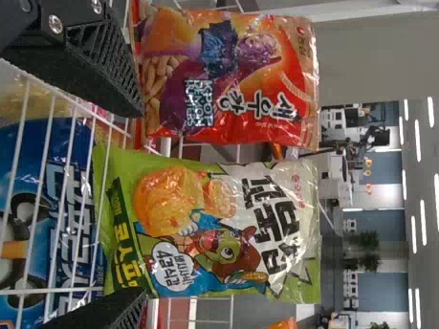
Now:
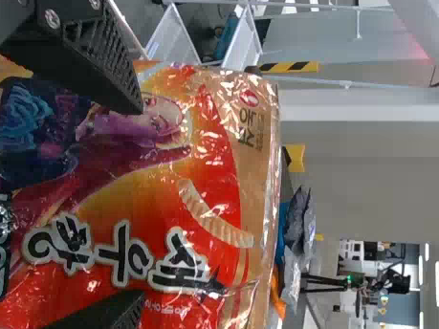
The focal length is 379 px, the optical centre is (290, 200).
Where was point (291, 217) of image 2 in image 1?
hidden
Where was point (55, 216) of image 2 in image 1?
[229, 90]
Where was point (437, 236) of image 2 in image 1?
[411, 93]
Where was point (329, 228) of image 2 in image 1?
hidden
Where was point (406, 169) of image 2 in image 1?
[379, 33]
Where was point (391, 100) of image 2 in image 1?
[365, 7]
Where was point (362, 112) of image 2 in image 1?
[351, 15]
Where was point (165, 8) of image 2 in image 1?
out of view
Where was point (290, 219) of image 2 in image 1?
hidden
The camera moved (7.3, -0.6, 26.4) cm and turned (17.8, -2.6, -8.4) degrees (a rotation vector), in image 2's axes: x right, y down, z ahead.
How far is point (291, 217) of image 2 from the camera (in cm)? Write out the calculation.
In image 1: hidden, so can't triangulate
Depth ≈ 133.1 cm
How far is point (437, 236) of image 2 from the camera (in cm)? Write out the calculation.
In image 1: (411, 93)
Lens distortion: small
Corrected for the turn = (411, 93) rotated by (-17.8, 2.6, 8.4) degrees = (432, 232)
Shift in x = 432 - 437 = -5 px, too small to triangulate
Depth ≈ 205.2 cm
